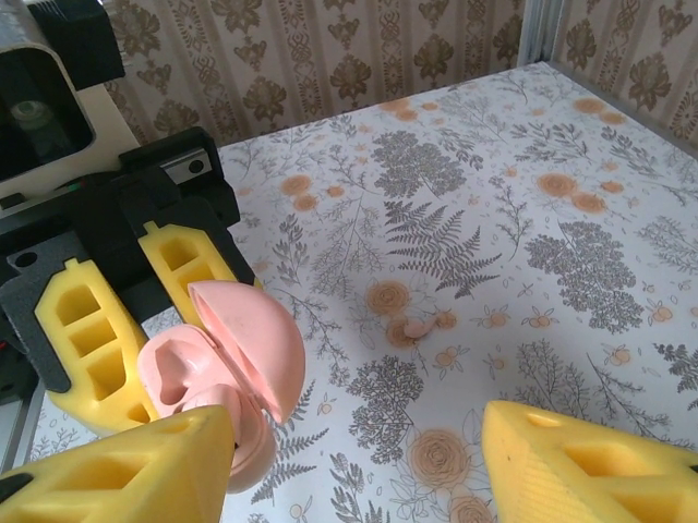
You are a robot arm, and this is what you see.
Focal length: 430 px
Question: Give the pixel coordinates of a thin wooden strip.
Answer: thin wooden strip not visible

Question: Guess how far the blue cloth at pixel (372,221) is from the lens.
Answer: blue cloth not found

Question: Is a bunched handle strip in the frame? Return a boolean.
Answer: false

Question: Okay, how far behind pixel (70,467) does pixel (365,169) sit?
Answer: roughly 47.6 cm

